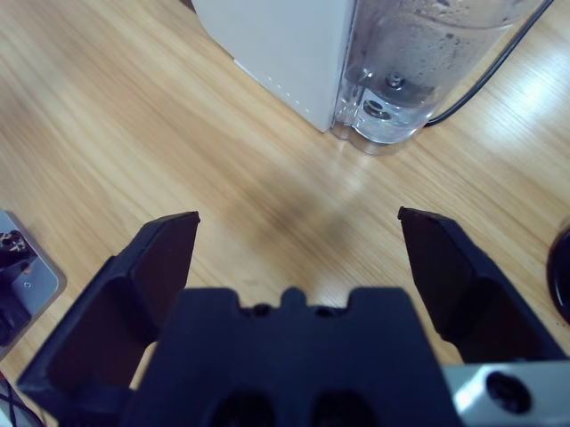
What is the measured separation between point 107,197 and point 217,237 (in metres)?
0.119

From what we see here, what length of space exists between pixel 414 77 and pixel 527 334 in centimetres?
14.5

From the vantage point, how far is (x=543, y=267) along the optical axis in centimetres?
23.5

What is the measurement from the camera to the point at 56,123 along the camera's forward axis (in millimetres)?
275

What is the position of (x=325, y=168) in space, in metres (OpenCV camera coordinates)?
(0.032, -0.056, 0.257)

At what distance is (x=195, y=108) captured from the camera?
27.1cm

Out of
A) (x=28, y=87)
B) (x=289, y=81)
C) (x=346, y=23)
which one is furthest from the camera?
(x=28, y=87)

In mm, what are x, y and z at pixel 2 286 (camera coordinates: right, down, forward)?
(-267, 56, 233)

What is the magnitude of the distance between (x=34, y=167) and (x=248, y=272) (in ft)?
0.828

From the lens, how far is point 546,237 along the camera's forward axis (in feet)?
0.783

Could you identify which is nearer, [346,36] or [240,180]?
[346,36]

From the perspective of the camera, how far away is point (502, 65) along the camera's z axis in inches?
10.43

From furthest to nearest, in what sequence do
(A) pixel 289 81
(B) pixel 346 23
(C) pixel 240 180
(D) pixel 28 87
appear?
(D) pixel 28 87 → (C) pixel 240 180 → (A) pixel 289 81 → (B) pixel 346 23

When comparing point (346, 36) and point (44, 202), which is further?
point (44, 202)

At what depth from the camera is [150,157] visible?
0.869 feet

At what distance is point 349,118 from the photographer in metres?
0.227

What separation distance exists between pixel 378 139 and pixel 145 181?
224 millimetres

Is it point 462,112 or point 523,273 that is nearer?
point 523,273

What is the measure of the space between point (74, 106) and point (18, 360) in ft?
0.856

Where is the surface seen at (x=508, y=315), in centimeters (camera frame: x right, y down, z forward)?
(5.5, 2.3, 6.6)

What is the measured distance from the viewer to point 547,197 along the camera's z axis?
24.4 cm

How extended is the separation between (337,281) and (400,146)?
0.142 meters

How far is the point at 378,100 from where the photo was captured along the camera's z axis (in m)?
0.186
